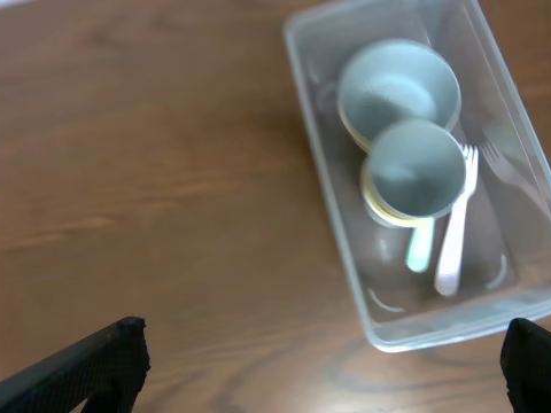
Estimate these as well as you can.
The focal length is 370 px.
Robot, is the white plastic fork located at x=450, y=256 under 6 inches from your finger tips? no
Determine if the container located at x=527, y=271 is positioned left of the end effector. no
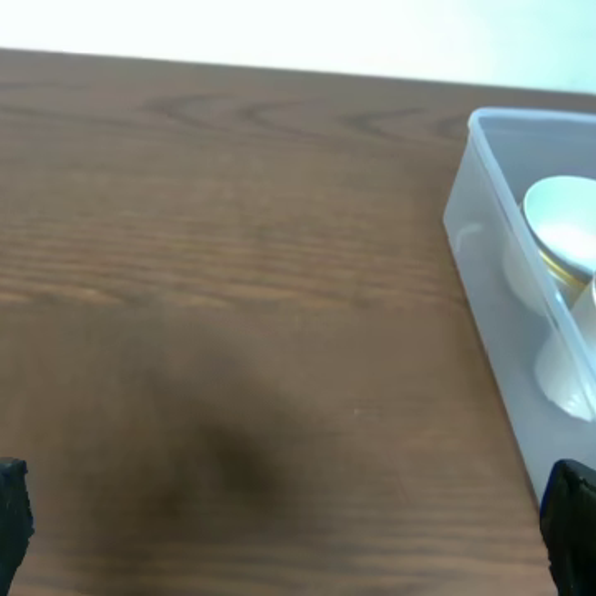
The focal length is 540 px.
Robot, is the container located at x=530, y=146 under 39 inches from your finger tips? yes
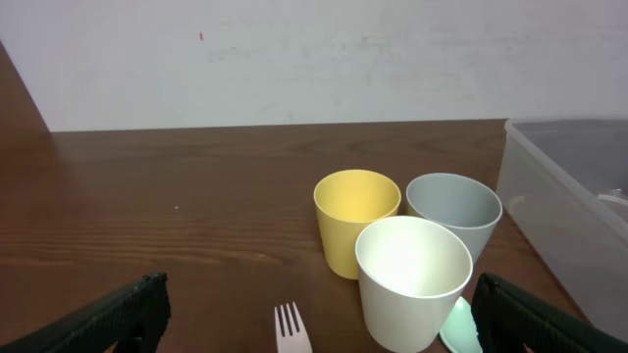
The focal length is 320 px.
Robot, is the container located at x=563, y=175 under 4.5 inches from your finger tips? no
